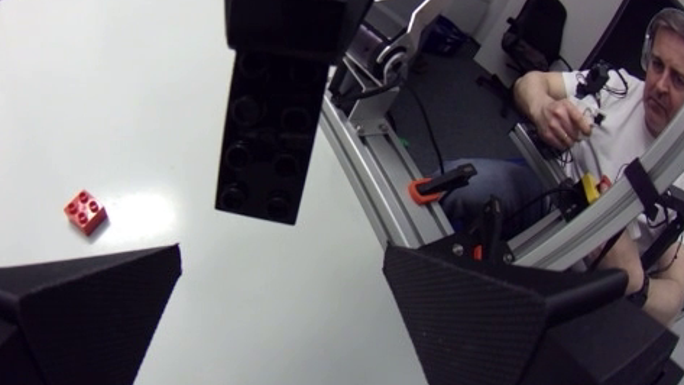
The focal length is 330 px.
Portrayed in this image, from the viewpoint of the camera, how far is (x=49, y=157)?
254 millimetres

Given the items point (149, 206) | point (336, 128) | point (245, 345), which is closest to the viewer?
point (245, 345)

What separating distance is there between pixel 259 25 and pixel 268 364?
0.866 feet

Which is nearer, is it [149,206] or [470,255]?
[149,206]

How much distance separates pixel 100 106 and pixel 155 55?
0.438 ft

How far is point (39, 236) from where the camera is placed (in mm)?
211

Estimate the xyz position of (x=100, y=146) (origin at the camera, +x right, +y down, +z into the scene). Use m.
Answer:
(-0.266, -0.048, 0.291)

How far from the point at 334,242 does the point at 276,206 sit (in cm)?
24.0

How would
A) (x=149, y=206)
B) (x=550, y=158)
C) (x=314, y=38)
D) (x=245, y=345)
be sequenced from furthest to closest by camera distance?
1. (x=550, y=158)
2. (x=149, y=206)
3. (x=245, y=345)
4. (x=314, y=38)

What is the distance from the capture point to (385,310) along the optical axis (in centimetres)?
32.7

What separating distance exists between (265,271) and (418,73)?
2.22 m

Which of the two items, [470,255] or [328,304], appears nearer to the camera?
[328,304]

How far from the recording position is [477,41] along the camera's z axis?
323.2 cm

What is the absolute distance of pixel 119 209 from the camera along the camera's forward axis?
0.27 metres

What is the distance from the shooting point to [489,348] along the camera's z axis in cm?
5.7

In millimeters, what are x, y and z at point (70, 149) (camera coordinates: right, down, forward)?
(-298, -43, 271)

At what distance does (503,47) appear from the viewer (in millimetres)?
2370

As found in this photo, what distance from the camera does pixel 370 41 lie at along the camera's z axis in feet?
1.17

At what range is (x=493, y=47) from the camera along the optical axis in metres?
2.75

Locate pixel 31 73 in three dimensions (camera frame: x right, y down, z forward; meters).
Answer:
(-0.442, -0.169, 0.290)

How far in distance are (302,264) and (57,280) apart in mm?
283

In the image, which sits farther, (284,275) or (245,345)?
(284,275)

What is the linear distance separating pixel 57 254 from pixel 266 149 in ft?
0.87
